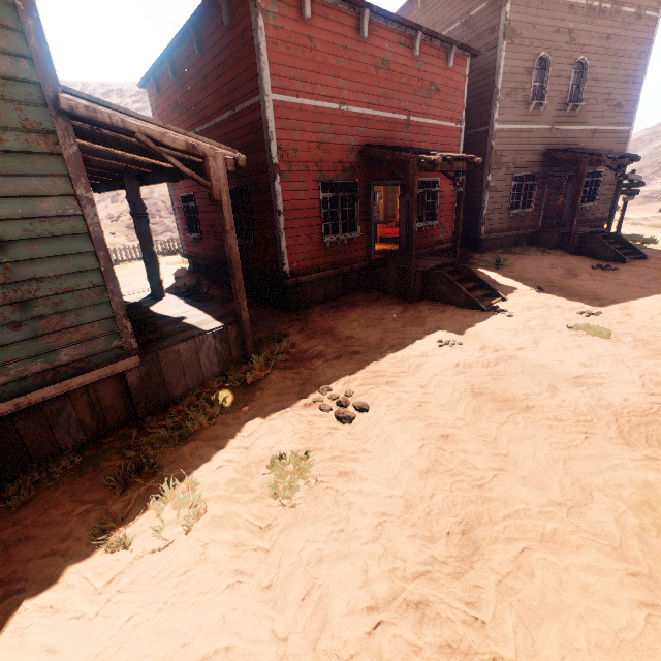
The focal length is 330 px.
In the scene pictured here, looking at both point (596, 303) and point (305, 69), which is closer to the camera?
point (305, 69)

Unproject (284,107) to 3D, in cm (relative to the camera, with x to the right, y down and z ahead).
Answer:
(-103, -499, 741)

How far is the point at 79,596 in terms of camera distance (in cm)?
277

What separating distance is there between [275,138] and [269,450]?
6.68 m

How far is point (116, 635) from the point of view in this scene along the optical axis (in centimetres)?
249

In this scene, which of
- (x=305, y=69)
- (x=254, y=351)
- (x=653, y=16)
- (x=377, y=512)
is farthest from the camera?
(x=653, y=16)

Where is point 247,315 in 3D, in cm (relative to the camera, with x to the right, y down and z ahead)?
(-149, -27, 591)

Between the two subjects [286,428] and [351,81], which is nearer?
[286,428]

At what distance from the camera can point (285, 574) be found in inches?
111

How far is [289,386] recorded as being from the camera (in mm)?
5504

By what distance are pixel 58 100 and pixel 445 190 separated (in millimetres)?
11395

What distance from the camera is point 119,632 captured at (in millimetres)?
2506

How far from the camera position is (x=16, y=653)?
2.43 metres

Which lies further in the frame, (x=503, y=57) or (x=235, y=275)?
(x=503, y=57)

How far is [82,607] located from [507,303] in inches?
374

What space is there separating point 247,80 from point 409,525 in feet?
29.3

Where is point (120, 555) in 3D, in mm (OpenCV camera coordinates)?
(-1944, 2078, 3057)

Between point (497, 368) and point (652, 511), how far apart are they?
9.08 feet

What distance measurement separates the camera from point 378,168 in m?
9.66

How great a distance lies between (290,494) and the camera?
354cm

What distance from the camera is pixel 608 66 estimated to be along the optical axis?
13484 millimetres

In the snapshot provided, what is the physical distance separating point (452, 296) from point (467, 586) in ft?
23.4

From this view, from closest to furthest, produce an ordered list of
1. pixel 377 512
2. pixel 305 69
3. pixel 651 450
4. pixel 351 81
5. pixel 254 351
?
pixel 377 512 → pixel 651 450 → pixel 254 351 → pixel 305 69 → pixel 351 81
